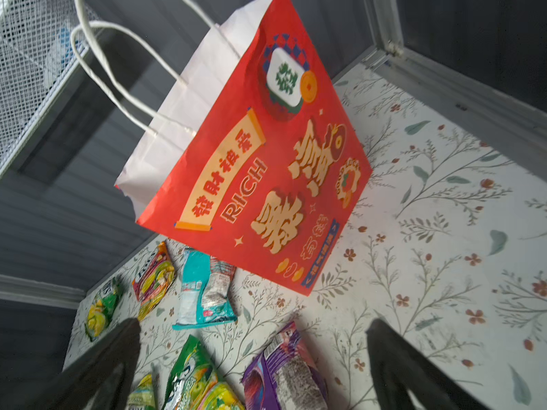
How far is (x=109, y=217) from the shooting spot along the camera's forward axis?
1.997ft

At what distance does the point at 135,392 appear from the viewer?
0.261 ft

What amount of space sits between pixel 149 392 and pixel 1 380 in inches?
21.29

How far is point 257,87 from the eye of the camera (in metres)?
0.18

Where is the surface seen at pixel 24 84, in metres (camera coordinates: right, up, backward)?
(-0.341, 0.154, -0.284)

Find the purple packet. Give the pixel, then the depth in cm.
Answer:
(285, 372), 28.1 cm

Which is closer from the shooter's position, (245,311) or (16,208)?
(245,311)

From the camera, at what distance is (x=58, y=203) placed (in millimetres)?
533

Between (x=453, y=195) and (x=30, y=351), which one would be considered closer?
(x=453, y=195)

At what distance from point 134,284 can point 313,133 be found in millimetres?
595

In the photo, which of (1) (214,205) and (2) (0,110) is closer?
(1) (214,205)

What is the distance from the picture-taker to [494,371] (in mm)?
233

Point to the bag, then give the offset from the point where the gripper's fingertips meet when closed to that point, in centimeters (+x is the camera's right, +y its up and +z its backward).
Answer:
(256,170), offset (-0.9, 7.9, -11.2)

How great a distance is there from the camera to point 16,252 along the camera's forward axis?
593mm

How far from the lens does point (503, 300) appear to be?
248 millimetres

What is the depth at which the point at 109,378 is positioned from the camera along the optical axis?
66 mm

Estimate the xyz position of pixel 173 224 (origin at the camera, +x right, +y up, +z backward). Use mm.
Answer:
(-80, -14, -177)

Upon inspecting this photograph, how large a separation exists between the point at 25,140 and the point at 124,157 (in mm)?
195

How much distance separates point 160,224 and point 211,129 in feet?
0.26
